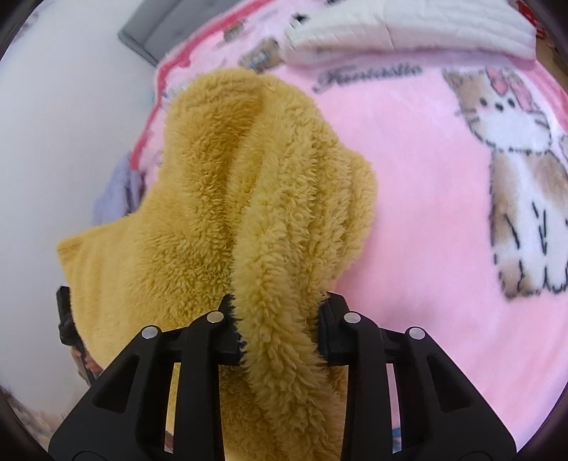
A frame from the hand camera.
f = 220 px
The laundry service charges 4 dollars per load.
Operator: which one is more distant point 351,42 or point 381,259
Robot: point 351,42
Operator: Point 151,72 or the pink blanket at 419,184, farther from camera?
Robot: point 151,72
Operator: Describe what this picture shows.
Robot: A black gripper is at a fuzzy yellow piece of fabric lying over pink bedding printed with cartoon animals.
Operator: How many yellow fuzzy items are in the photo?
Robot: There is one yellow fuzzy item.
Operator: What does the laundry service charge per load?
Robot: It charges 4 dollars per load.
